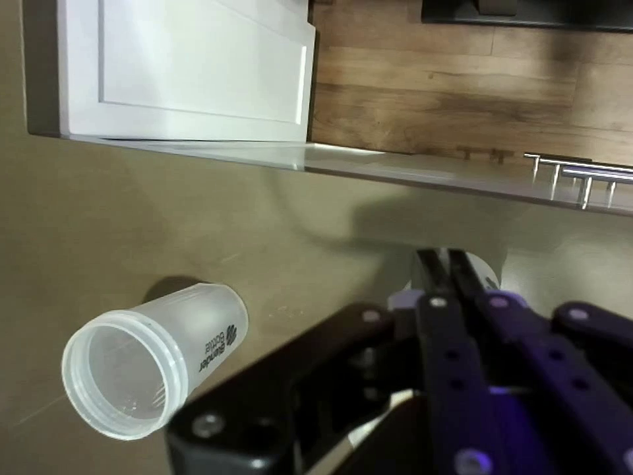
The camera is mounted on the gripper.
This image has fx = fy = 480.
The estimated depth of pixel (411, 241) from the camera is 393mm.
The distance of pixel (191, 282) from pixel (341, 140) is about 942mm.
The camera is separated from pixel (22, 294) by 542mm.
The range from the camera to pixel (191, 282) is 469mm.
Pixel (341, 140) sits 1338mm from the camera.
